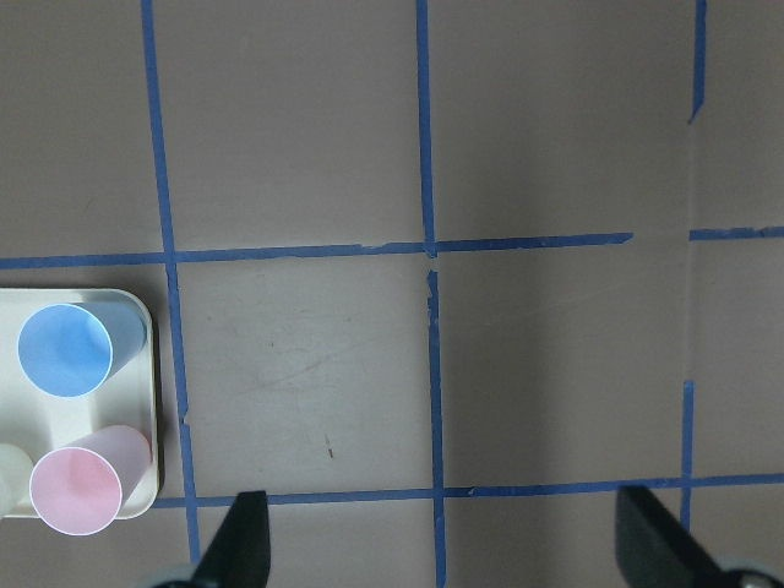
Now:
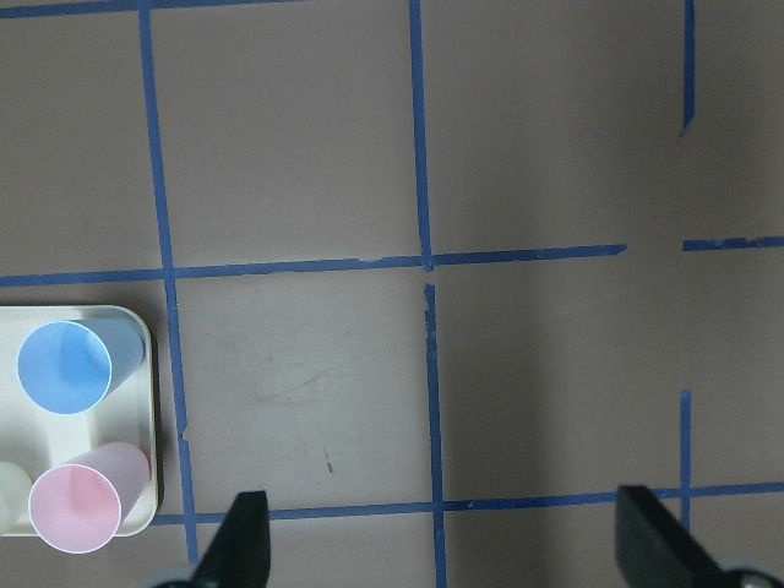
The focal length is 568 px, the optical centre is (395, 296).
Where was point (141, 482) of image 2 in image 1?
[142, 465]
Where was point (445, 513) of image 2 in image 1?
[445, 500]
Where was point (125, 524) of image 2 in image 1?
[126, 507]
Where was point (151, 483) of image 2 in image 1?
[152, 466]
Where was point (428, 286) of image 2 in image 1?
[431, 272]
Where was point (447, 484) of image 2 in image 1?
[448, 471]
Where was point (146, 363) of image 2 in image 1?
[147, 347]
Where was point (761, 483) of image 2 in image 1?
[762, 474]
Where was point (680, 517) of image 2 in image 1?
[680, 510]
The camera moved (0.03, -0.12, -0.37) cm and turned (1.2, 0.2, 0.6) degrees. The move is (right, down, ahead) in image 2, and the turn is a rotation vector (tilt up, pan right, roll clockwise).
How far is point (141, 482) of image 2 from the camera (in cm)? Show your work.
In image 1: (142, 465)
Lens distortion: small
Without the rotation = (142, 465) rotated by (-1.2, -0.2, -0.6) degrees = (140, 481)
Disparity in x = 140 - 141 = -1 px, too small to triangulate
Depth ≈ 51.4 cm
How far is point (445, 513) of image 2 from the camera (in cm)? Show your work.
In image 1: (445, 500)
Lens distortion: small
Without the rotation = (445, 500) rotated by (-1.2, -0.2, -0.6) degrees = (446, 513)
Disparity in x = 446 - 445 = 1 px, too small to triangulate
Depth ≈ 55.4 cm
